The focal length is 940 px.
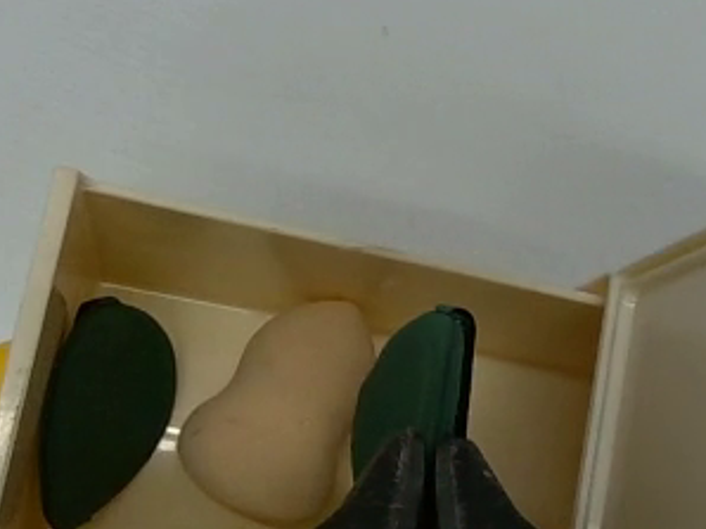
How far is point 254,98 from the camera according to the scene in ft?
1.168

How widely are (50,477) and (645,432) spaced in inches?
4.77

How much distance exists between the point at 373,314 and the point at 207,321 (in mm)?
44

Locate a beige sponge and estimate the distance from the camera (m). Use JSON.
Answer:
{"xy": [283, 418], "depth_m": 0.211}

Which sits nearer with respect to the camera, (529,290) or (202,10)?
(529,290)

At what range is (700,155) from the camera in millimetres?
401

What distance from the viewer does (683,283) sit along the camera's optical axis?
0.180 metres

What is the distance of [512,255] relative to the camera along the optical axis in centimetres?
36.7

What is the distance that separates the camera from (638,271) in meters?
0.196

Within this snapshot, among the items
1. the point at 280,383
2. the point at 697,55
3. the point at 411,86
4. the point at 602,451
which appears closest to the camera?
the point at 602,451

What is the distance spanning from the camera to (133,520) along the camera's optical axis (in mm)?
226

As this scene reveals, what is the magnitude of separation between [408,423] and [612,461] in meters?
0.063

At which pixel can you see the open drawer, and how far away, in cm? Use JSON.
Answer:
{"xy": [294, 247], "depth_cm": 20.0}

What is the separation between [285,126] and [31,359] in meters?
0.200

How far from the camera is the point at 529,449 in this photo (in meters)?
0.255

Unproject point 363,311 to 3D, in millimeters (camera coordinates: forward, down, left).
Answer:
(232, 12, -3)

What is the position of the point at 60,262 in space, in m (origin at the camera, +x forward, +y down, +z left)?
(0.180, 0.000, 0.055)

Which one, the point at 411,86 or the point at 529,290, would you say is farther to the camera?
the point at 411,86

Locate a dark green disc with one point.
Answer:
(418, 383)

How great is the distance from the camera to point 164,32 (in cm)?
35.3
